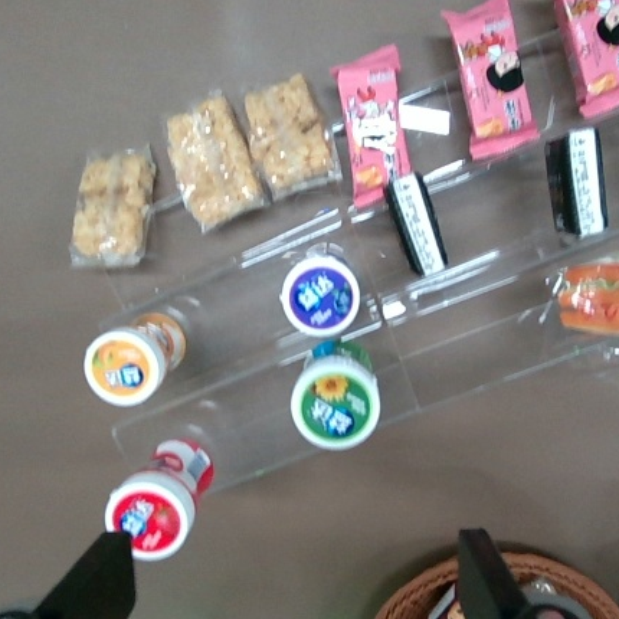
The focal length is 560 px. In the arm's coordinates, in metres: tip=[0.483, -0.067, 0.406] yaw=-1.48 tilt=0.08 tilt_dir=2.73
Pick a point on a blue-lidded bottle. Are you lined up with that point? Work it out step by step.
Blue-lidded bottle: at (318, 294)
Where the gripper would land: (333, 372)
Gap right in the picture: about -0.012 m
Gap up in the picture: about 0.040 m
Picture right, in the arm's axes = (cos(yaw), sin(yaw)) = (cos(-1.48), sin(-1.48)) = (0.091, -0.996)
Picture up, in the arm's axes = (-sin(yaw), cos(yaw)) = (0.996, 0.091)
Move = gap right * picture right + gap up * picture up = -0.012 * (0.091, -0.996) + 0.040 * (0.996, 0.091) = (0.039, 0.016) m
Goal = tip + move = (0.483, -0.067) + (0.039, 0.016) = (0.522, -0.051) m
Length of the move = sqrt(0.039^2 + 0.016^2) = 0.042 m
Lined up (within 0.02 m)? 0.042 >= 0.02, so no
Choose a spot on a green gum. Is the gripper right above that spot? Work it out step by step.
Green gum: at (337, 402)
Where the gripper would land: (333, 372)
Gap right in the picture: about 0.002 m
Gap up in the picture: about -0.019 m
Picture right, in the arm's axes = (cos(yaw), sin(yaw)) = (cos(-1.48), sin(-1.48)) = (0.091, -0.996)
Picture up, in the arm's axes = (-sin(yaw), cos(yaw)) = (0.996, 0.091)
Move = gap right * picture right + gap up * picture up = 0.002 * (0.091, -0.996) + (-0.019) * (0.996, 0.091) = (-0.019, -0.004) m
Goal = tip + move = (0.483, -0.067) + (-0.019, -0.004) = (0.464, -0.071) m
Length of the move = sqrt((-0.019)^2 + (-0.004)^2) = 0.019 m
Lined up (within 0.02 m)? 0.019 < 0.02, so yes
